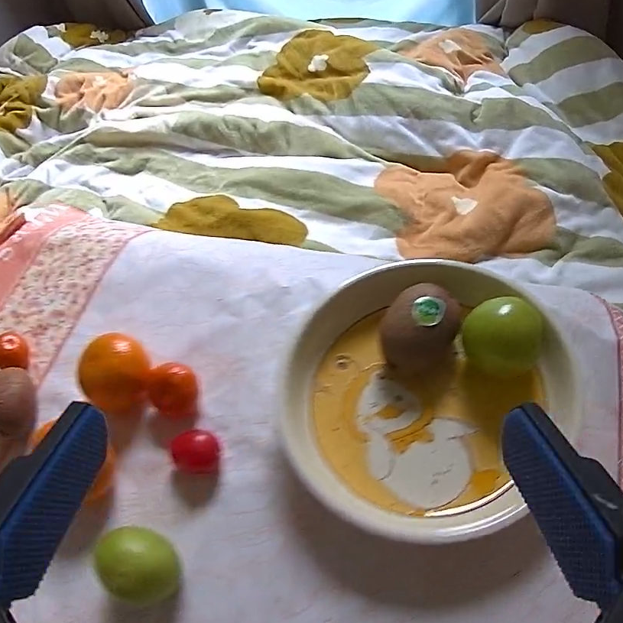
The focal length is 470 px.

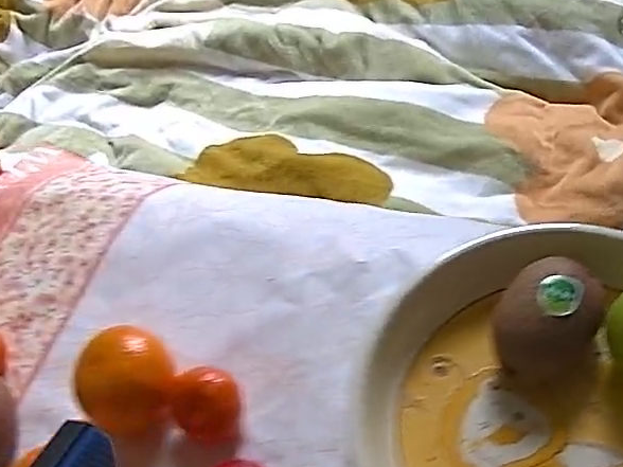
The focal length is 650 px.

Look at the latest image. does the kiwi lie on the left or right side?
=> Right.
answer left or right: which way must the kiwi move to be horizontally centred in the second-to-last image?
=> Left.
